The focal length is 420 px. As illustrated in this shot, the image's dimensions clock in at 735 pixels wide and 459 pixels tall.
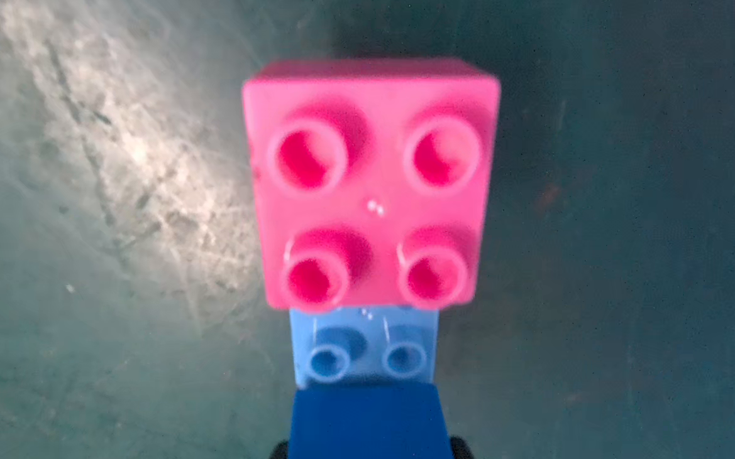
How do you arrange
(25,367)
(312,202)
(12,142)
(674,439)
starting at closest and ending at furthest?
(312,202) < (12,142) < (25,367) < (674,439)

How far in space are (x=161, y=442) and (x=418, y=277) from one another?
0.106 meters

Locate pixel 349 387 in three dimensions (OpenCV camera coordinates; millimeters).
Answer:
(-4, 32, 90)

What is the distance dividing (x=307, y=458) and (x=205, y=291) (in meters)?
0.050

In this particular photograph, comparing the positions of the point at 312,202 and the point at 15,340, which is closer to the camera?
the point at 312,202

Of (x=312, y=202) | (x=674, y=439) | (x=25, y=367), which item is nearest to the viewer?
(x=312, y=202)

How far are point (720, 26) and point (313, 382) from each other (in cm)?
11.1

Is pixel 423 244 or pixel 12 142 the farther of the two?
pixel 12 142

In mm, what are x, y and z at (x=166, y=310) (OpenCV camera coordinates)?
(-52, 20, 108)

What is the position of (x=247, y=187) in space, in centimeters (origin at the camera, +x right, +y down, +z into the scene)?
(-2.8, -0.9, 9.7)

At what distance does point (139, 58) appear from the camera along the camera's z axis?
0.280ft

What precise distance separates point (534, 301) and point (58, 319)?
0.126 metres

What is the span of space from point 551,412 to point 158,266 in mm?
123

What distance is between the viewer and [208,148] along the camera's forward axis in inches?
3.67

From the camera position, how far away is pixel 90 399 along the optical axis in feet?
0.383

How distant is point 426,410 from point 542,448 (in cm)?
7.9

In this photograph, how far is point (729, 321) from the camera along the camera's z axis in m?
0.125

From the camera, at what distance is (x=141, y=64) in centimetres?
8.6

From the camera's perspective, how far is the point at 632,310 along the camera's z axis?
120mm

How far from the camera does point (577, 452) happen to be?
0.142 m

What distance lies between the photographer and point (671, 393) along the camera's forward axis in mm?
135

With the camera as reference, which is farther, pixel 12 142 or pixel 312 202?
pixel 12 142

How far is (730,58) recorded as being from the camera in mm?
96
